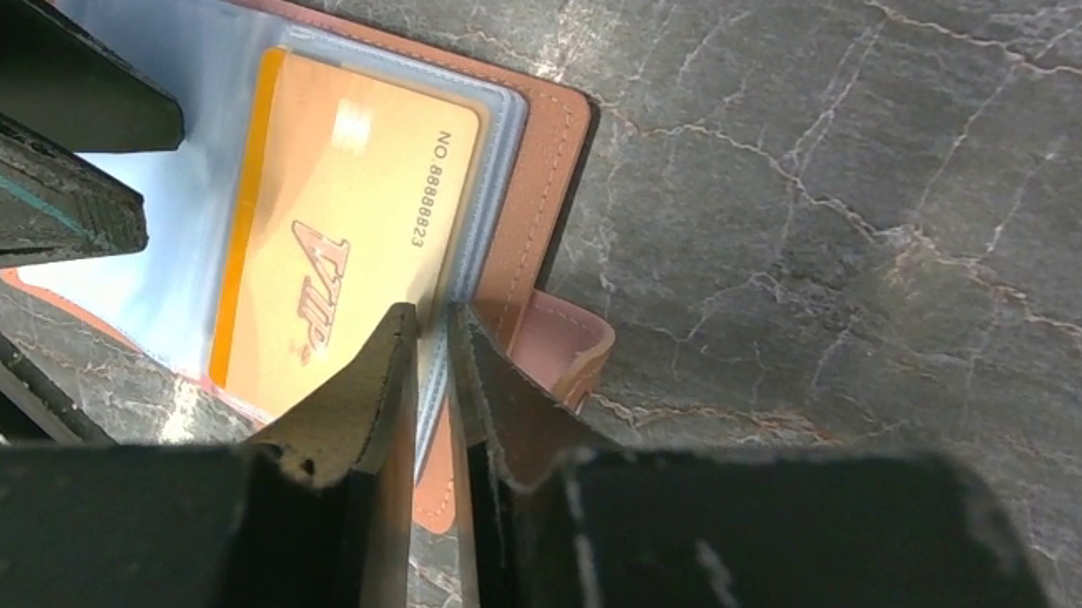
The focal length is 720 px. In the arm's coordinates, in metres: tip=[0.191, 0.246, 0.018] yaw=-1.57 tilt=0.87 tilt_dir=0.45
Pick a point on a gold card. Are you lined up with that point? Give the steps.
Gold card: pixel (361, 145)
Going straight down, the gripper lands at: (455, 307)
Gap right in the picture ≈ -0.020 m
Gap up in the picture ≈ 0.035 m
Picture right, in the arm's axes = (cos(yaw), sin(yaw)) = (cos(-1.57), sin(-1.57)) = (0.001, -1.000)
Picture up, in the arm's axes = (-sin(yaw), cos(yaw)) = (1.000, 0.001)
Move = gap right × picture right + gap up × picture up = -0.020 × (0.001, -1.000) + 0.035 × (1.000, 0.001) = (0.035, 0.020) m
New position = tip + move = (0.191, 0.246) + (0.035, 0.020) = (0.226, 0.266) m
Length of the move = √(0.035² + 0.020²) = 0.040 m
Lined up (within 0.02 m)? 0.040 ≥ 0.02, so no
